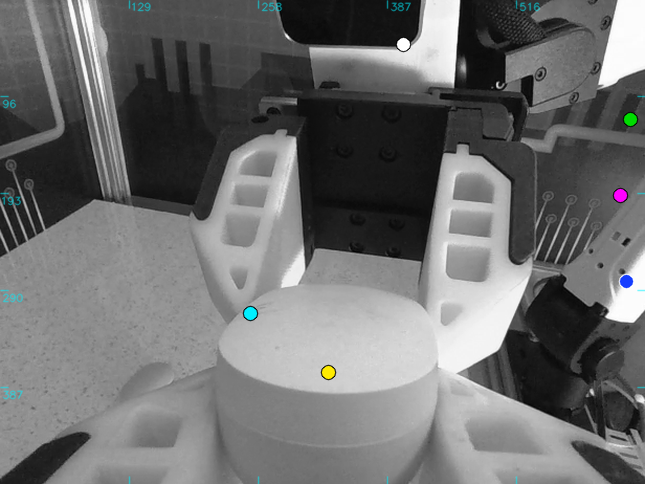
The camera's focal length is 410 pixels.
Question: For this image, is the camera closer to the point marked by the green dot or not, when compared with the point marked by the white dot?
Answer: Nope.

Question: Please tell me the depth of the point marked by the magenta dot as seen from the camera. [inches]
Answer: 25.3

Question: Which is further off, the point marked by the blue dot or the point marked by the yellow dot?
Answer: point marked by the blue dot

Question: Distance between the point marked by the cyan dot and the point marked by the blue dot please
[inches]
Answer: 15.4

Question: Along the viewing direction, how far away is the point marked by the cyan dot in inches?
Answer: 3.2

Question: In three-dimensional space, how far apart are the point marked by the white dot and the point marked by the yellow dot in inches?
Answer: 3.8

